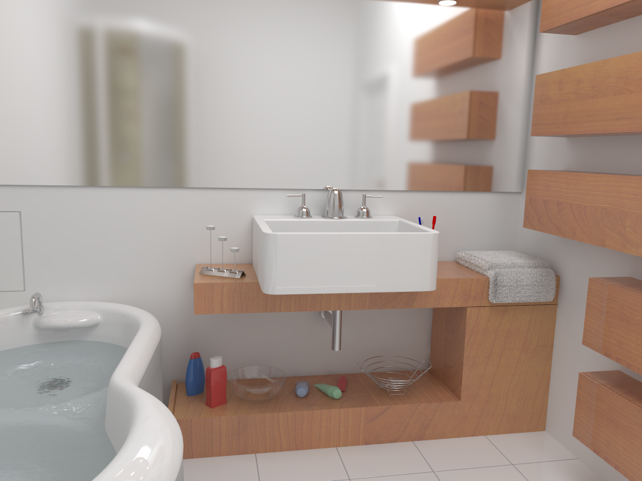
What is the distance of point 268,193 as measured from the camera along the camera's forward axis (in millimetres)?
2435

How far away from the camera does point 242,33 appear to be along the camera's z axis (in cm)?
230

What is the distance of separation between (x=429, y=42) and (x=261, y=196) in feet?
3.31

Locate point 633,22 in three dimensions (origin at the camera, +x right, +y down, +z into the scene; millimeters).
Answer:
(1100, -767, 1958)

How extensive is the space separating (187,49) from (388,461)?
6.07 feet

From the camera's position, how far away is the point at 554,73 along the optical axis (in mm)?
2139

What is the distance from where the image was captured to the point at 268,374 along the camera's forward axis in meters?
2.47

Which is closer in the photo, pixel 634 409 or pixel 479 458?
pixel 634 409

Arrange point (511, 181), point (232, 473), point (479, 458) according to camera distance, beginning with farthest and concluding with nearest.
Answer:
point (511, 181)
point (479, 458)
point (232, 473)

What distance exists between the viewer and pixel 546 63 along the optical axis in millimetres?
2466

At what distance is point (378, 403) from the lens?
234cm

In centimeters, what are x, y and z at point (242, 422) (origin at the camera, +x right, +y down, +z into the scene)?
(-31, 72, 220)

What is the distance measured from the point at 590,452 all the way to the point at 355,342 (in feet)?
3.48

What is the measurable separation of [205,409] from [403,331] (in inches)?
39.0

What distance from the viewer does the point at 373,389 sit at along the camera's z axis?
247 centimetres

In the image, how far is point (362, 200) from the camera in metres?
2.45

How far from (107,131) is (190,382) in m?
1.09

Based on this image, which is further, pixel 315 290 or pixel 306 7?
pixel 306 7

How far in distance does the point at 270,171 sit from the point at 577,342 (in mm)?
1460

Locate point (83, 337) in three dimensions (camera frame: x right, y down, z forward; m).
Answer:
(-0.96, 0.39, 2.25)

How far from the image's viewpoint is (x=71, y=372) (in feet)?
6.24

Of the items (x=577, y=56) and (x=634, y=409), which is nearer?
(x=634, y=409)

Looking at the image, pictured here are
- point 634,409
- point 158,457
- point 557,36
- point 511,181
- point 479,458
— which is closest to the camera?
point 158,457
